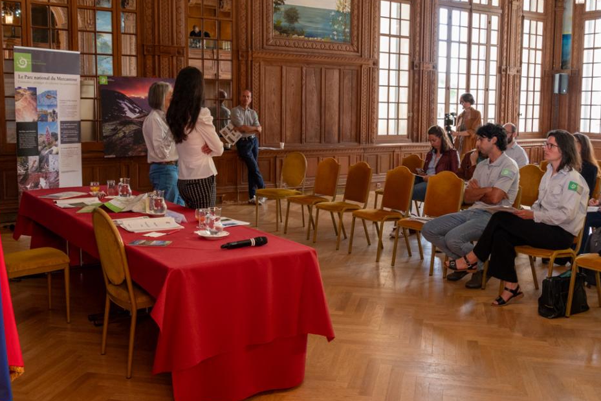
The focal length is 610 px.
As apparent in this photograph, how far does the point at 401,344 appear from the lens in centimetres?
420

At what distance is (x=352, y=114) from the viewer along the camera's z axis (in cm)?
1129

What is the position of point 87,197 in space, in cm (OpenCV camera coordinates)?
(-183, -3, 533)

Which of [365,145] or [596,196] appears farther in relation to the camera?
[365,145]

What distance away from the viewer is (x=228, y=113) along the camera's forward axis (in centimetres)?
986

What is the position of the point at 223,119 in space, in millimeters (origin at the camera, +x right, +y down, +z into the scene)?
(-1241, -1314, 9903)

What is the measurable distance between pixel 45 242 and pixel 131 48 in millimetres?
4149

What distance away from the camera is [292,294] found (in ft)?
11.3

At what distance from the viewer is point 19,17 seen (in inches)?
320

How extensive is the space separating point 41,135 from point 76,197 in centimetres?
273

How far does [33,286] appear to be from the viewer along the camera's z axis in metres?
5.51

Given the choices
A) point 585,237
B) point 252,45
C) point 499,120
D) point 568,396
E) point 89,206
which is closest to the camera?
point 568,396

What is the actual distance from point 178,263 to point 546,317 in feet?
9.83

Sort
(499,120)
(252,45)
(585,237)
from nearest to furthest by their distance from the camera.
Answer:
(585,237), (252,45), (499,120)

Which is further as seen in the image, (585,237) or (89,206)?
(585,237)

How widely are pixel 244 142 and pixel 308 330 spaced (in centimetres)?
631

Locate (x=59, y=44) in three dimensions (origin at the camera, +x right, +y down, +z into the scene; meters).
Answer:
(-3.27, -2.13, 8.36)

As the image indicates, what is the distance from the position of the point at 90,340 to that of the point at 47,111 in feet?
14.1

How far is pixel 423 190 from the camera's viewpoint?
24.5 ft

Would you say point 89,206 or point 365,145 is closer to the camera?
point 89,206

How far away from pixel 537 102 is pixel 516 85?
104 cm

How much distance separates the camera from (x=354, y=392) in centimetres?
352

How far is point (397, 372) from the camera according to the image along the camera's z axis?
3771 mm
